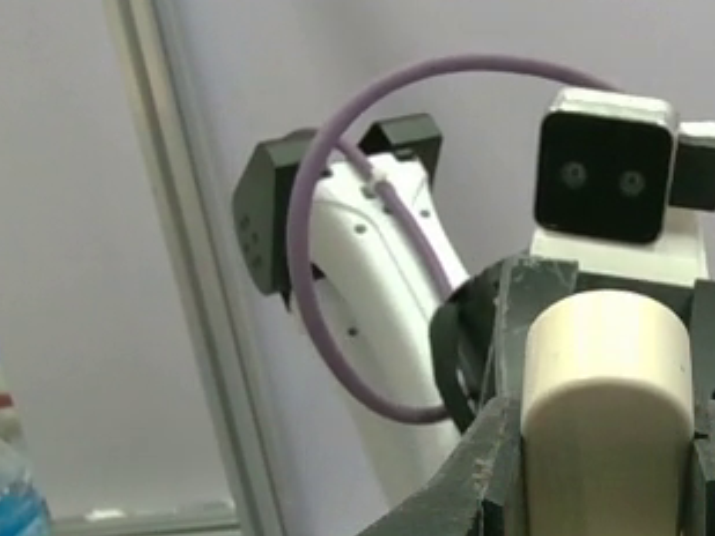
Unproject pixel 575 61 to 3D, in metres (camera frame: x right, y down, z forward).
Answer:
(0.154, -0.148, 0.707)

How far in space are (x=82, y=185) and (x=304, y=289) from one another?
447 mm

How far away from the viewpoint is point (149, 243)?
0.900 m

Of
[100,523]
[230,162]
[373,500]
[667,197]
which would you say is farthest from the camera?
[100,523]

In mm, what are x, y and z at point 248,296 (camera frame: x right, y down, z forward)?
(-80, 24, 842)

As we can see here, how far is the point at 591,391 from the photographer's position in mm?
114

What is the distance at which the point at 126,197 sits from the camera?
35.14 inches

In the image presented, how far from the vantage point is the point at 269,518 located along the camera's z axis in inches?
34.06

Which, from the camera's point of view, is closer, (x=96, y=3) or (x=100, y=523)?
(x=96, y=3)

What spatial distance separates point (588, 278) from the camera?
0.958ft

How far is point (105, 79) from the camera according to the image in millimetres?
866

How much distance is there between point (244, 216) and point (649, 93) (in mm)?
305

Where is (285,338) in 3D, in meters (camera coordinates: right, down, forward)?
(-0.053, 0.057, 0.846)

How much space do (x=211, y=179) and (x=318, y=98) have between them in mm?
109

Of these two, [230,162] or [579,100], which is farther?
[230,162]

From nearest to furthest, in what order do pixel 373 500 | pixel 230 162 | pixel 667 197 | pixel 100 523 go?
pixel 667 197 → pixel 230 162 → pixel 373 500 → pixel 100 523

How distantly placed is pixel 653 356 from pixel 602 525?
0.076 ft

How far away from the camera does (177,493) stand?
3.216 feet

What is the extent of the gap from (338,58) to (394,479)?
348 mm

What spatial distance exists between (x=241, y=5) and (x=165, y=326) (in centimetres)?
29.3

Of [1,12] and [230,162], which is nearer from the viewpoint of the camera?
[230,162]

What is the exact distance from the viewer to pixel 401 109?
2.468 feet

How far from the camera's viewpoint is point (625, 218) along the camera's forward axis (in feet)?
1.006
